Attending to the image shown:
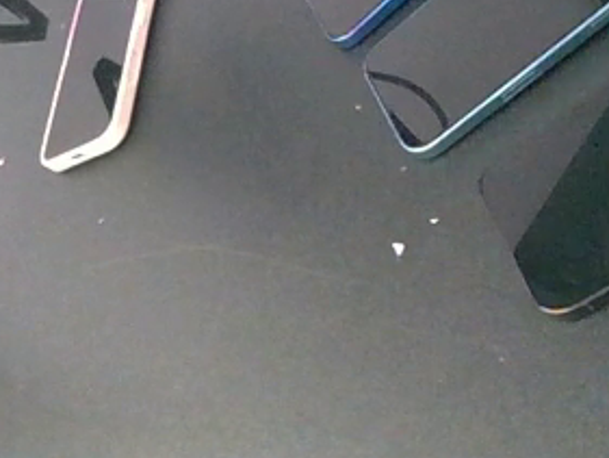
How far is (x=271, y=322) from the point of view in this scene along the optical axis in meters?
0.371

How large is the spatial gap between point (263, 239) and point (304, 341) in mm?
61

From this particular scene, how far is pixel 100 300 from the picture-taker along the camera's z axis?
456 mm

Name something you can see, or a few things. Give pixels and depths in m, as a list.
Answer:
- cased phone [98,61]: 0.563 m

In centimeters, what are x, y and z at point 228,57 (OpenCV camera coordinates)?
(-4.3, -9.5, 47.4)

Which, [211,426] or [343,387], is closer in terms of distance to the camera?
[343,387]

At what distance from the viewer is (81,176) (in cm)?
52.3

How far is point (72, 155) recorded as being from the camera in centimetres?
53.0

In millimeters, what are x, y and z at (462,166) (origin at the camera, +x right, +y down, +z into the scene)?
(62, -25, 341)

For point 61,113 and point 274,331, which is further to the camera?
point 61,113

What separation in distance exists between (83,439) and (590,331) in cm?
25.5

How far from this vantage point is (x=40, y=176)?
0.556 metres

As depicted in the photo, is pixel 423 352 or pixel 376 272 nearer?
pixel 423 352

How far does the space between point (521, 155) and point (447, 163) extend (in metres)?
0.035

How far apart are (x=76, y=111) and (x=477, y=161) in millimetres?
310

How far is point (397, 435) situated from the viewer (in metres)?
0.309

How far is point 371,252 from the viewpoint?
0.351 m

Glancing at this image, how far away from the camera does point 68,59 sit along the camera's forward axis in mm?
594
